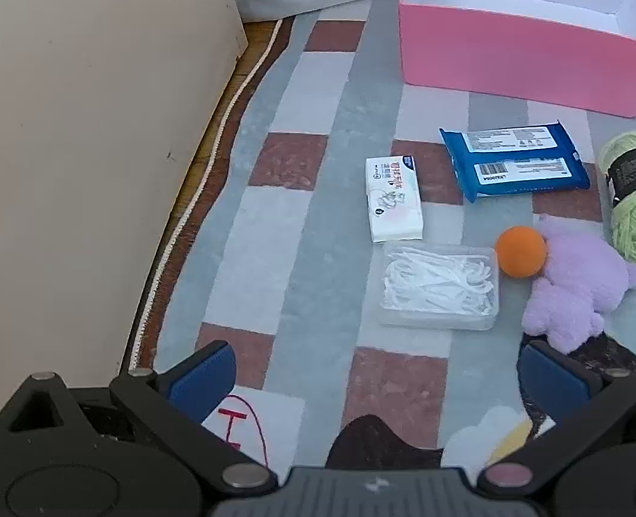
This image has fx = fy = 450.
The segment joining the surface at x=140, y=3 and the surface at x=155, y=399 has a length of 35.4 cm.
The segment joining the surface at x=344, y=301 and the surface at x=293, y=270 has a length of 5.3 cm.
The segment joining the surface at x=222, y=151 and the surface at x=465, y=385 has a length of 32.4 cm.
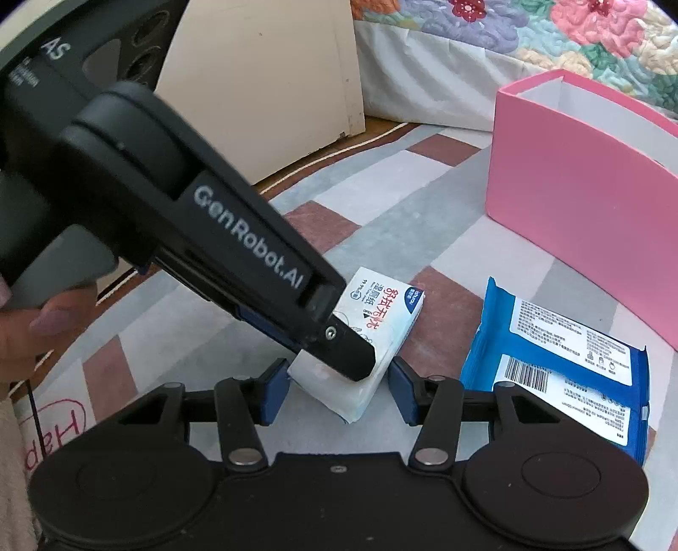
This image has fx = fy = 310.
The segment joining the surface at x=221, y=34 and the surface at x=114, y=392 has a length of 30.6 cm.
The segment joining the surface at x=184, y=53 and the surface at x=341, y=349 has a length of 26.7 cm.
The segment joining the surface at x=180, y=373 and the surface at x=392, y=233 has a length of 18.4 cm.
